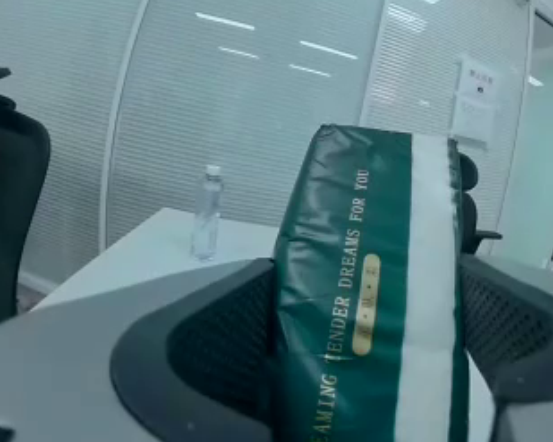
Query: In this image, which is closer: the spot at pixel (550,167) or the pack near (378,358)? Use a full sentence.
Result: The spot at pixel (550,167) and the pack near (378,358) differ in depth, and the closer of them is the pack near (378,358).
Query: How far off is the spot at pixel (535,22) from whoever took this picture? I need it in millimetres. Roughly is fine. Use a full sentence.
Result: The camera is separated from the spot at pixel (535,22) by 916 mm.
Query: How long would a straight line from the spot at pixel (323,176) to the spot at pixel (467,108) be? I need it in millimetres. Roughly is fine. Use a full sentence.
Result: The direct distance between the spot at pixel (323,176) and the spot at pixel (467,108) works out to 1528 mm.
